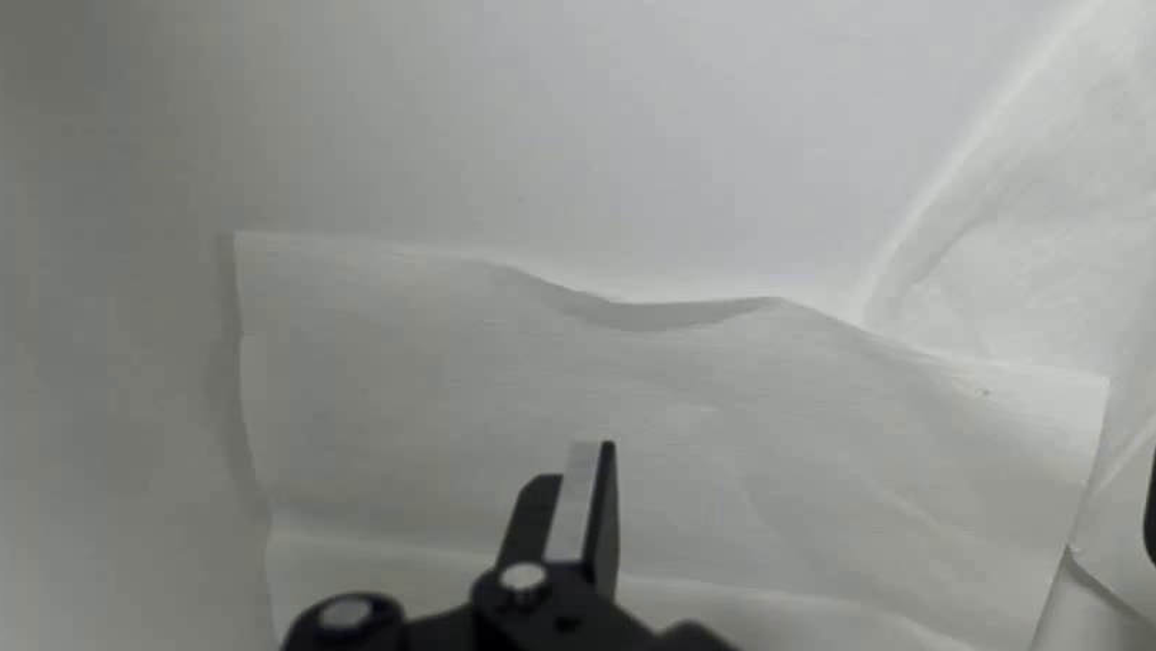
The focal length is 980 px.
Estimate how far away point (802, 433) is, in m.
0.230
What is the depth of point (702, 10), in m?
0.197
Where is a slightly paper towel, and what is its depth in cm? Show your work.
Position in the image: (855, 470)
Edges: (247, 422), (1066, 538)
Span in pixels = √((1066 − 247)² + (538 − 422)²) = 827 px
True span ≈ 20.3 cm
Depth = focal length × true span / span in pixels = 980 × 20.3 / 827 = 24.1 cm
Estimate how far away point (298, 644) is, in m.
0.104
